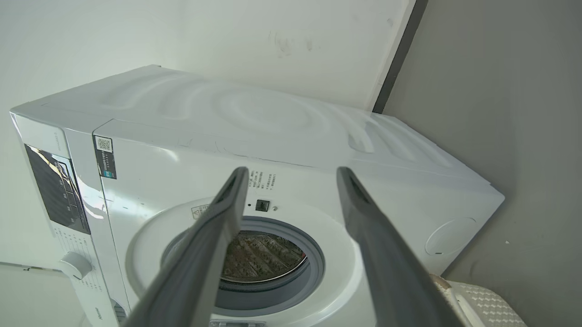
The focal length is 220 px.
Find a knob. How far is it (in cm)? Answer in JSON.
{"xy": [75, 266], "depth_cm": 40.7}
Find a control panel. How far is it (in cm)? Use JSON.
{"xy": [59, 190], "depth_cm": 34.3}
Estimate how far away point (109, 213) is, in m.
0.359
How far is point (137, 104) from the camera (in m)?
0.399
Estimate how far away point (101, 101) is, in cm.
37.5
